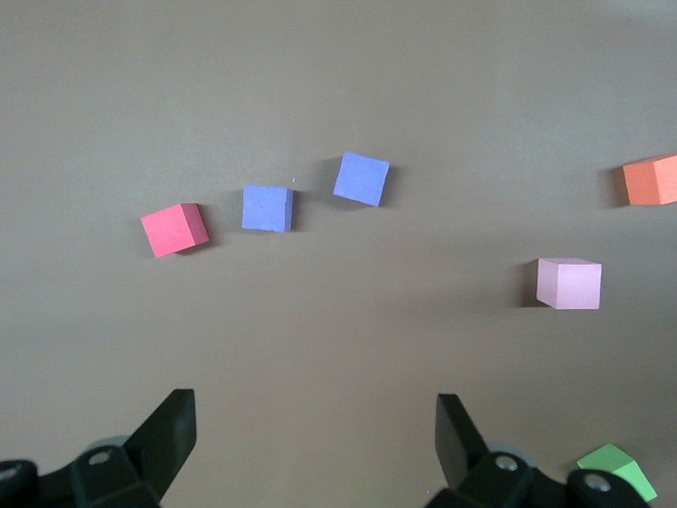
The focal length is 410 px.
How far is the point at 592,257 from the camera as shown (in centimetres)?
61.4

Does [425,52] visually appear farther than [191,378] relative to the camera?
No

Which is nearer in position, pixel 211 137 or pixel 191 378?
pixel 211 137

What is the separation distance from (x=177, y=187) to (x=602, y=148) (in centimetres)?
62.8

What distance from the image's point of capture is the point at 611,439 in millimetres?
649

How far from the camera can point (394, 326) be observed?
0.630 metres

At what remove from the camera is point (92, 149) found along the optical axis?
60.1 centimetres

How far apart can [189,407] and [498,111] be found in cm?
58.8

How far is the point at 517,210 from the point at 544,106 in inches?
6.00

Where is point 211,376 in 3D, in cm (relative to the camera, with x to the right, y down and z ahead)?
(-20.6, 18.5, 64.2)

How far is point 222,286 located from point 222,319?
0.169ft

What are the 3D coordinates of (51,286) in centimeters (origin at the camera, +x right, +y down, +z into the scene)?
(-44.9, 4.3, 62.7)

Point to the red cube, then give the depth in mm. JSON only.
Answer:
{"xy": [175, 230], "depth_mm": 557}

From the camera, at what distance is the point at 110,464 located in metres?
0.102

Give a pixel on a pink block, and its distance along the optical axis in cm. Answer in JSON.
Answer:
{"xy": [570, 285], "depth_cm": 55.1}

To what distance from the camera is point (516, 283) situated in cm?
62.0

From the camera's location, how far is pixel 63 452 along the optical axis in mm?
661

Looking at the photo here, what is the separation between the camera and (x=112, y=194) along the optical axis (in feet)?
1.998
